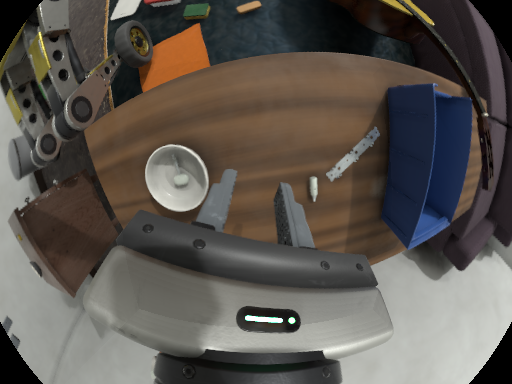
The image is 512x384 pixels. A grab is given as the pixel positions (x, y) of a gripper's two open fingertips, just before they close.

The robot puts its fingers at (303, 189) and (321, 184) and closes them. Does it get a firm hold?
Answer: Yes

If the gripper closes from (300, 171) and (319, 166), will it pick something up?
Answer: No

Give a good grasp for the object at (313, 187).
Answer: [[302, 190], [323, 186]]

